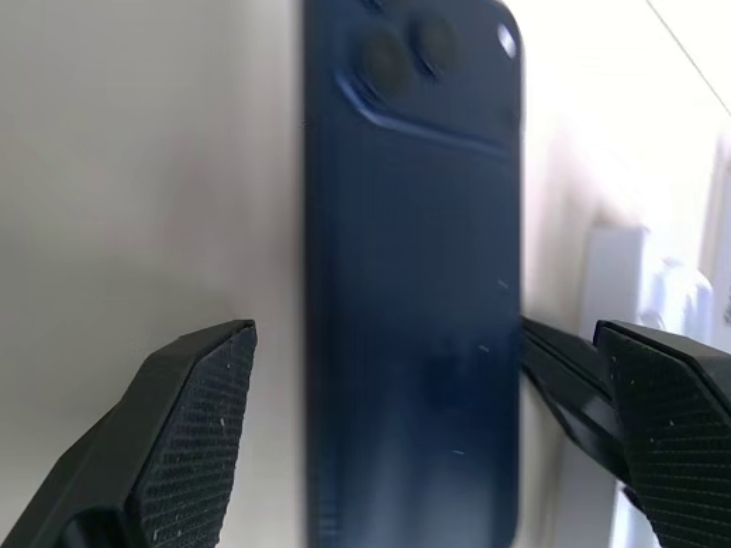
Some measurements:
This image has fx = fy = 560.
| point (x=204, y=472) z-depth (inches) | 2.9 |
| farther of point (x=264, y=458) and point (x=69, y=185) | point (x=264, y=458) |
| camera-to-point (x=309, y=48) distance (inches) | 4.5 |
| further back: point (x=569, y=533) or point (x=9, y=188) | point (x=569, y=533) |
| estimated 3D distance, point (x=569, y=533) to point (x=206, y=40) (inches) | 7.4 |
| point (x=206, y=40) depth (inches) | 3.9 |
| estimated 3D distance, point (x=264, y=458) to point (x=204, y=472) (inches) | 1.3 |
